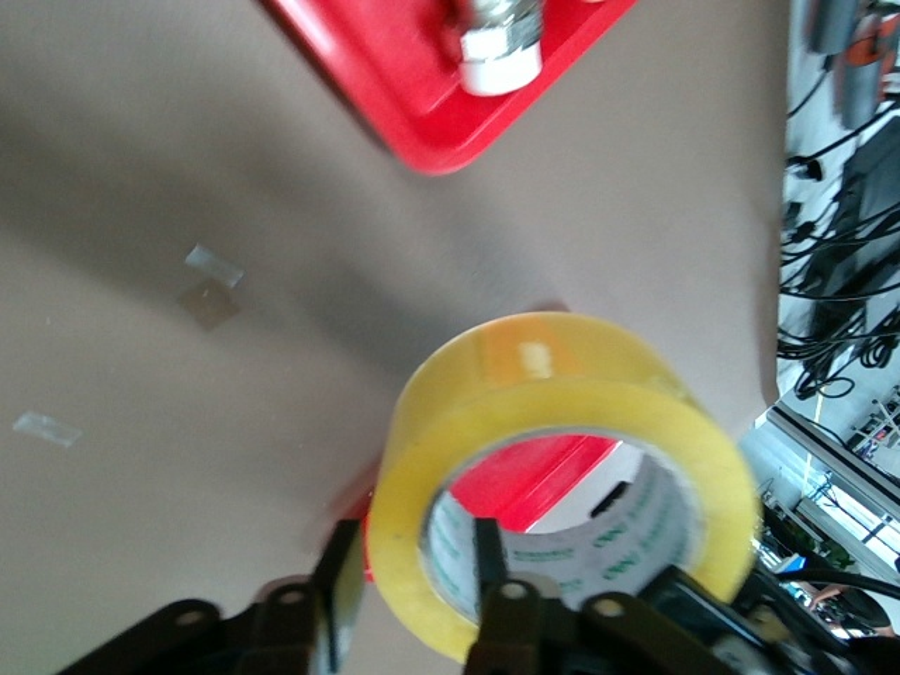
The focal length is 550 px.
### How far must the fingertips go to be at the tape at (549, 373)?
2.6 inches

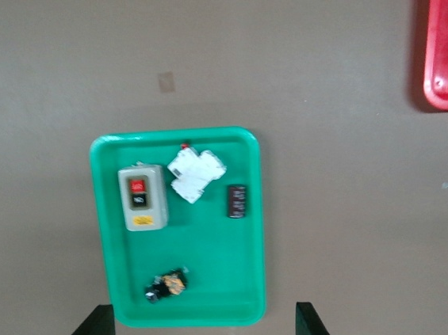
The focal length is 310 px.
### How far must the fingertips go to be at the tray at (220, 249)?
14.2 inches

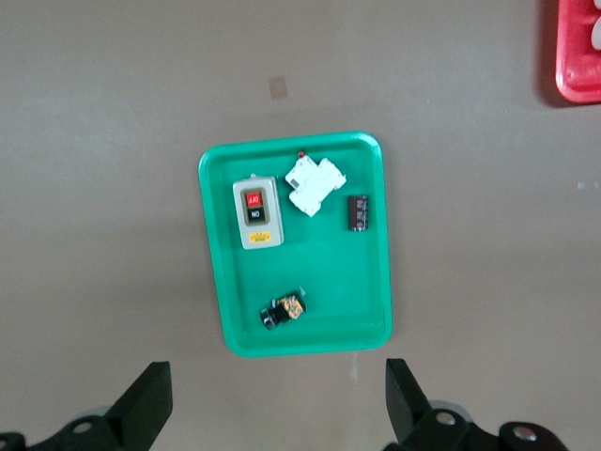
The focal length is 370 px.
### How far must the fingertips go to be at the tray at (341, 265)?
16.2 inches

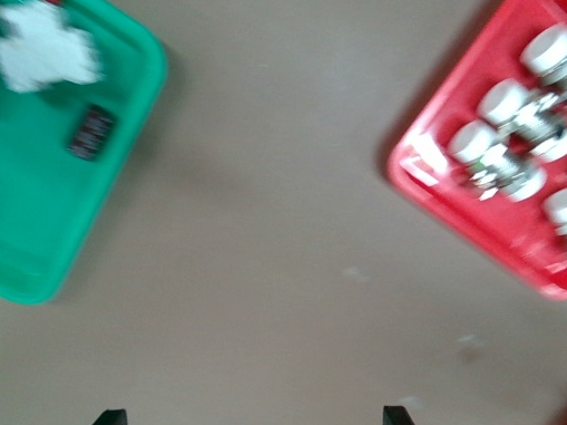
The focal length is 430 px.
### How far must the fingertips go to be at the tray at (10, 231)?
17.4 inches

